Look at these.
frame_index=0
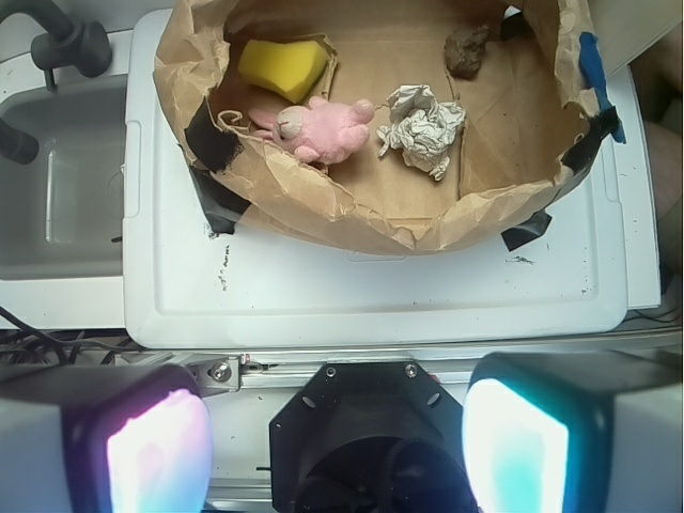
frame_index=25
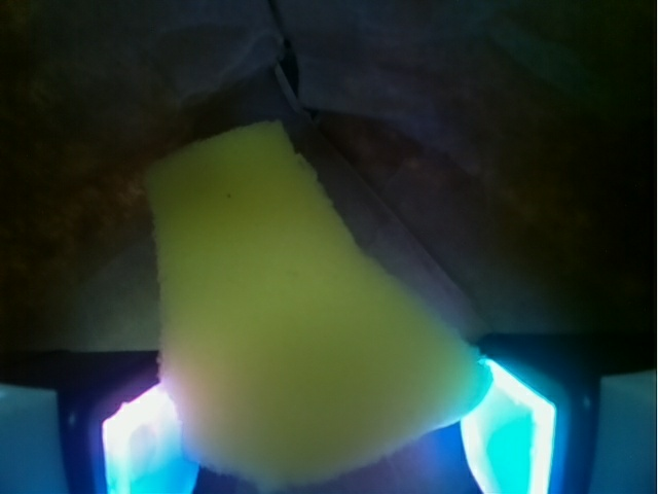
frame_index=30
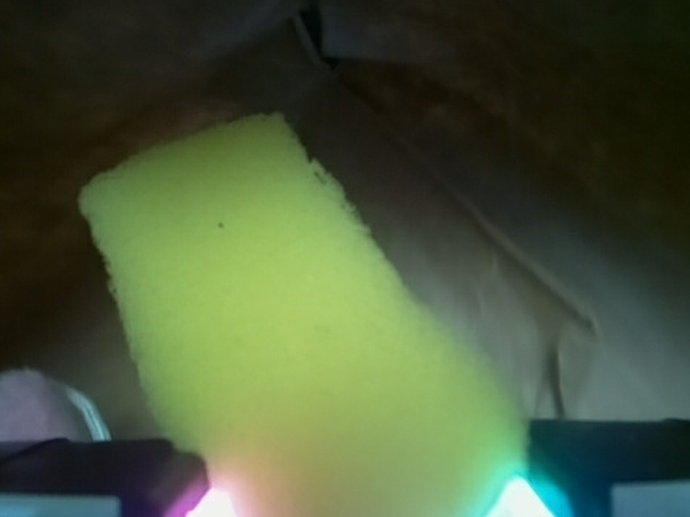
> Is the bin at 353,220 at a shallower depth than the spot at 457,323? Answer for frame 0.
Yes.
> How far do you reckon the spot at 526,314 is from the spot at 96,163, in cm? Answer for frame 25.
9.8 centimetres.
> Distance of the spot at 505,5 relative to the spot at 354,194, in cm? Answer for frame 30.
4.6 centimetres.
